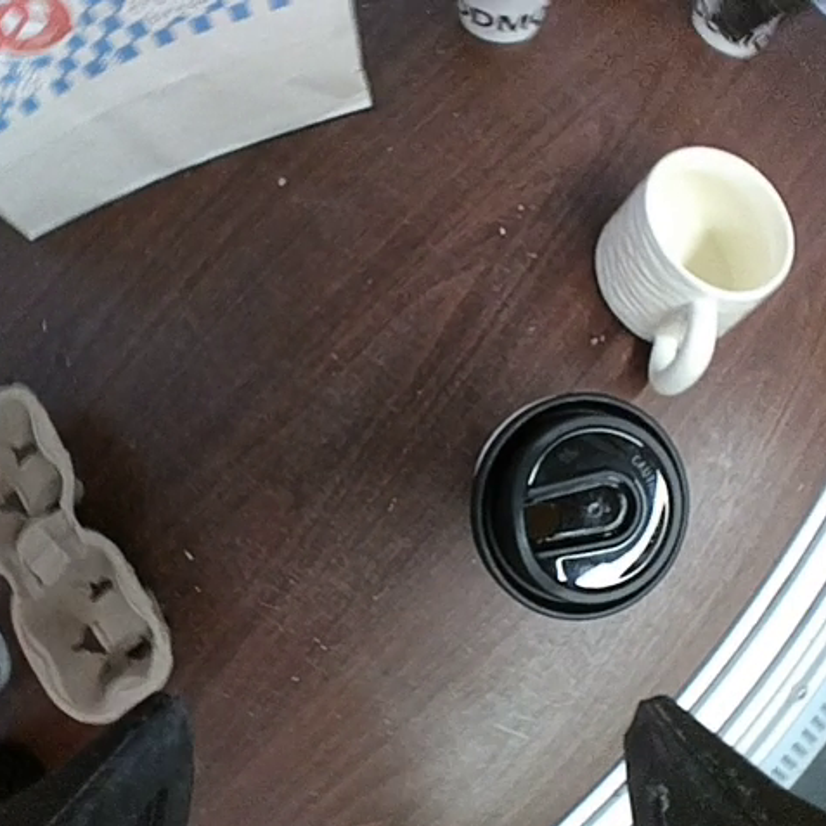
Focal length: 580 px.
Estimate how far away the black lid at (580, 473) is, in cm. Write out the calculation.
Actual span ≈ 8.7 cm
Opposite edges: (580, 393), (580, 617)
Apparent span = 617 - 393 = 224 px
Depth = focal length · actual span / apparent span = 580 · 8.7 / 224 = 22.5 cm
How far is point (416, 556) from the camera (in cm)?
33.1
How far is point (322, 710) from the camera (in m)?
0.322
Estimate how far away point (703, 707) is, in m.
0.308
